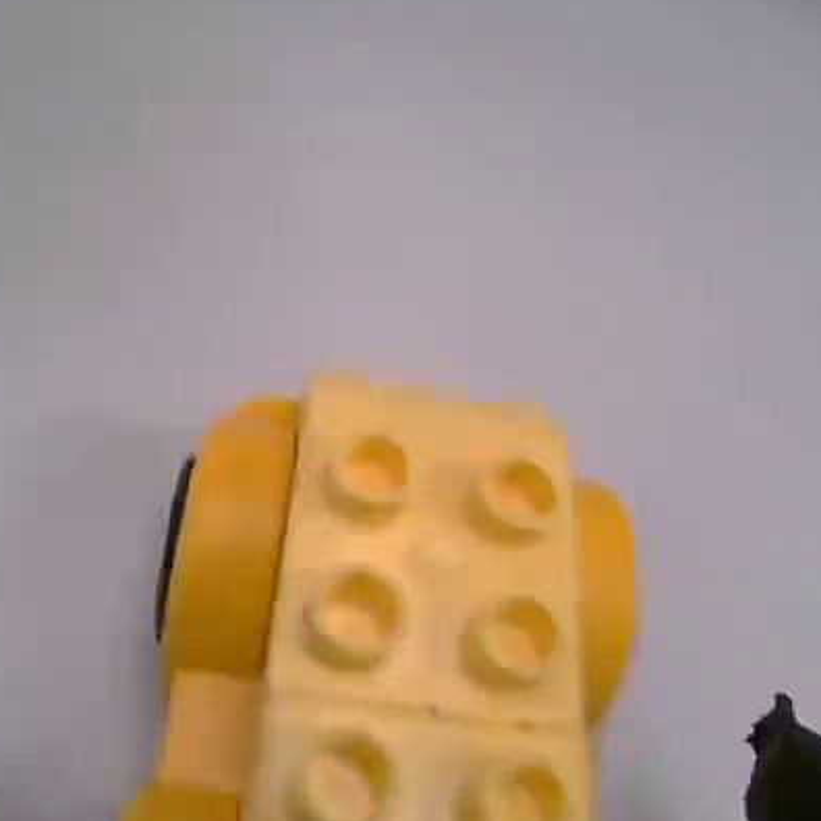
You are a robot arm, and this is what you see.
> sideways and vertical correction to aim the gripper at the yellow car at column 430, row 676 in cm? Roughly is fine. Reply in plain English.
About 1 centimetre right and 2 centimetres up.
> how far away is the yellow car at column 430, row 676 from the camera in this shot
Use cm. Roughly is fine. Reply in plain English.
Close to 8 centimetres.
